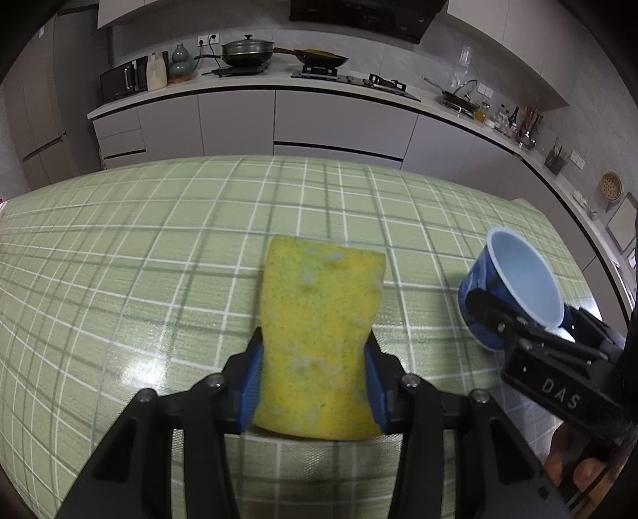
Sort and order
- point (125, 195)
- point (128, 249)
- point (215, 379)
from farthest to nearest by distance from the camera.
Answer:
point (125, 195) → point (128, 249) → point (215, 379)

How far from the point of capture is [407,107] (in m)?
1.052

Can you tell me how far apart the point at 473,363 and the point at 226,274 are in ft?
0.641

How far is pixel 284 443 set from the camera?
10.6cm

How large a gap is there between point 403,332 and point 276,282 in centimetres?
9.3

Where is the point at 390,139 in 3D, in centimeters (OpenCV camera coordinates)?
(45.6, -77.4, 121.2)

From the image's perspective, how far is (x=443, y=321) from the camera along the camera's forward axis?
0.535 ft

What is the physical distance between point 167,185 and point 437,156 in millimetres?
1550

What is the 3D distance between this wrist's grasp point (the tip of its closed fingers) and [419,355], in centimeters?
7.7

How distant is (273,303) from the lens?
12.4cm

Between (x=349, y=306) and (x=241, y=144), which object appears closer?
(x=349, y=306)

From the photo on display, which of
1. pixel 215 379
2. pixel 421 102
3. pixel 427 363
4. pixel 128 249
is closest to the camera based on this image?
pixel 215 379

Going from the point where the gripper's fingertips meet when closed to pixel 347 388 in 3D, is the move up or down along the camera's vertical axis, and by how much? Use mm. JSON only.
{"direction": "down", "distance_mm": 22}

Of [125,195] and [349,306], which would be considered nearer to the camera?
[349,306]

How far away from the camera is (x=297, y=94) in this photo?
103.4 cm

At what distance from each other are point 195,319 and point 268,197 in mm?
136

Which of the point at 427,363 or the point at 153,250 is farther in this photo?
the point at 153,250

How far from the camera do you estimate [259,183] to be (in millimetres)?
240

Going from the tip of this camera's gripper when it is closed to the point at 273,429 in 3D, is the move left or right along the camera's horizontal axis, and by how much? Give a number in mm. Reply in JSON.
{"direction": "left", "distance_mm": 19}

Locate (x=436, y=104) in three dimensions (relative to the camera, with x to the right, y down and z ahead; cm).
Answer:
(80.7, -109.0, 114.8)

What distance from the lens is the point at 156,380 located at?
0.380 feet

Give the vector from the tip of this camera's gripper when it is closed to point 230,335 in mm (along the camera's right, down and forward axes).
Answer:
(-50, 5, 11)

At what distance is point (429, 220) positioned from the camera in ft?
0.769

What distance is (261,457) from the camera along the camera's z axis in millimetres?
100

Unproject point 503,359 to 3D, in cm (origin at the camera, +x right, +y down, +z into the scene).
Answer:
(15.7, 7.1, 14.5)

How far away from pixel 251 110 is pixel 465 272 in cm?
136.5

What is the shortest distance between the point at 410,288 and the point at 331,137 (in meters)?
1.317
